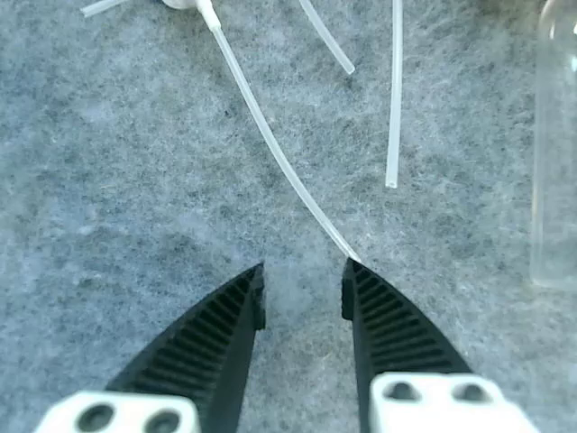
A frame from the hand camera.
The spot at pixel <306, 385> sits 13.5 cm from the camera.
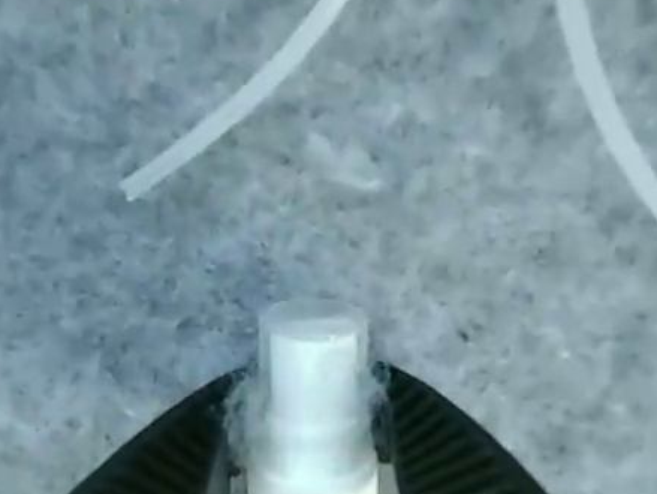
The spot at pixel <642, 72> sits 10.3 cm from the camera.
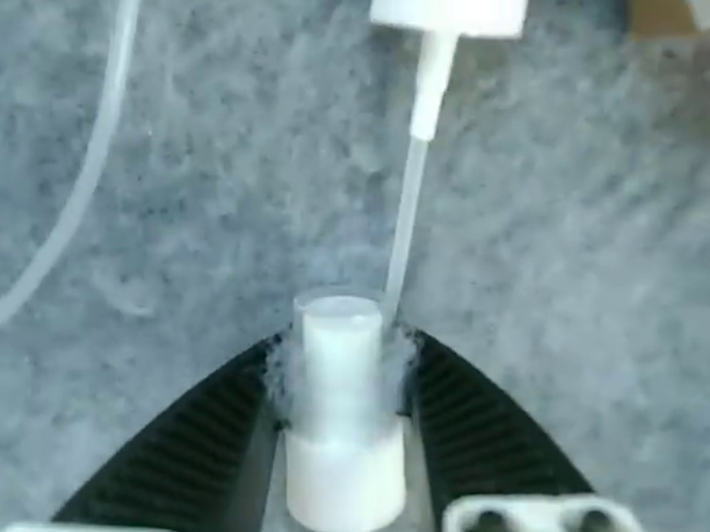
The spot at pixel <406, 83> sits 10.6 cm from the camera.
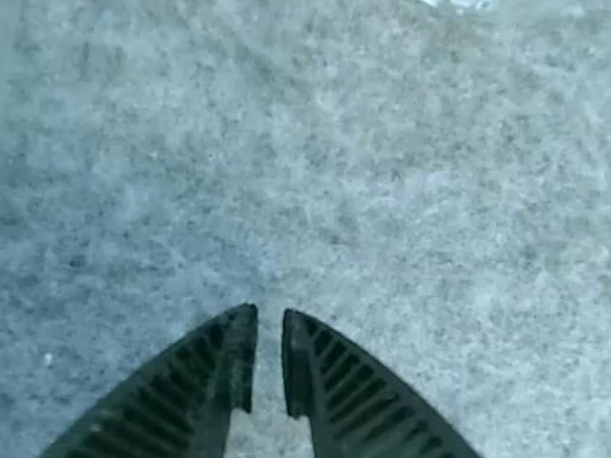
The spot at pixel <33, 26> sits 13.1 cm from the camera.
